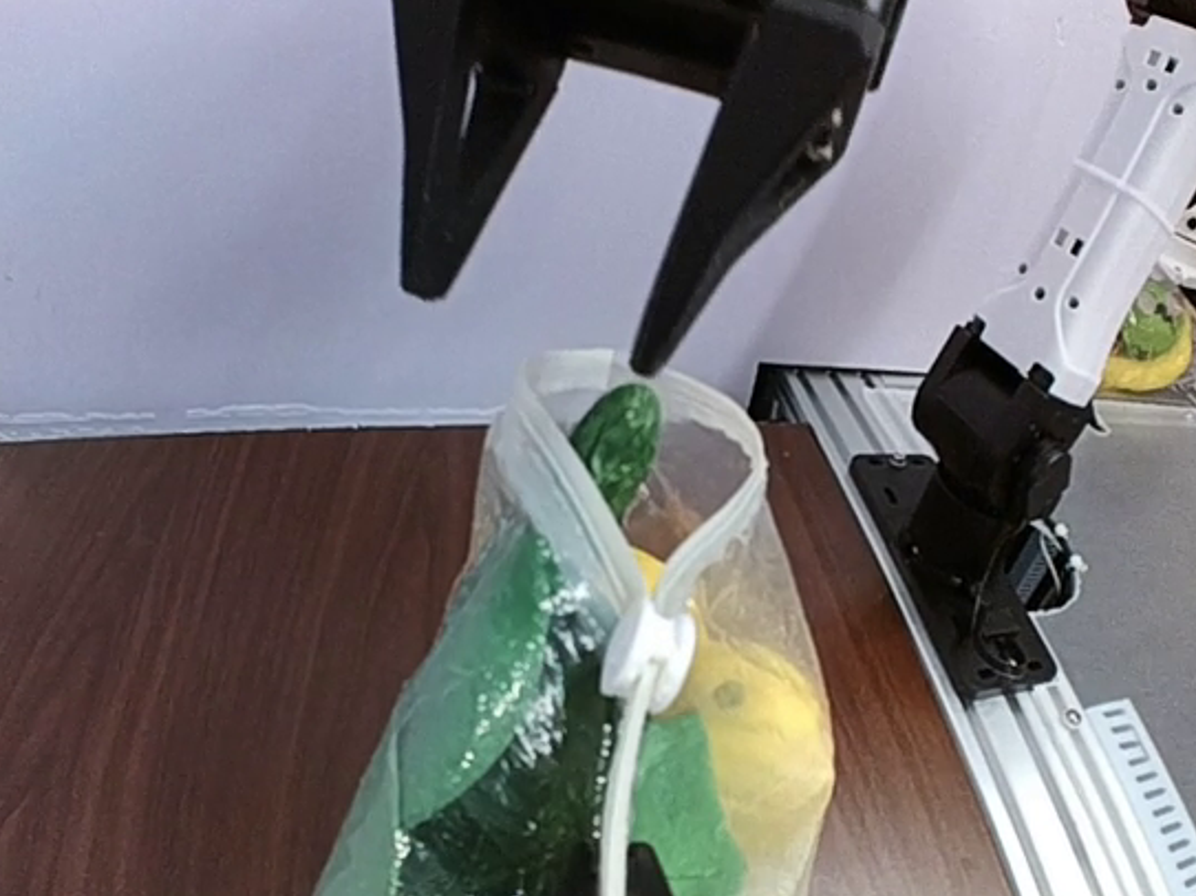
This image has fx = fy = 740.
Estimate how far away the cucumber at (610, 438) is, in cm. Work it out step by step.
Real size: about 1.6 cm
Endpoints: (580, 421), (652, 463)
Size in pixels = sqrt((652 - 580)^2 + (463 - 421)^2) = 83 px
Depth = focal length * real size / size in pixels = 740 * 1.6 / 83 = 14.3 cm
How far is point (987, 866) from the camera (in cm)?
28.4
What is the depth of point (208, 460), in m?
0.46
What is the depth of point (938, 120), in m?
0.46
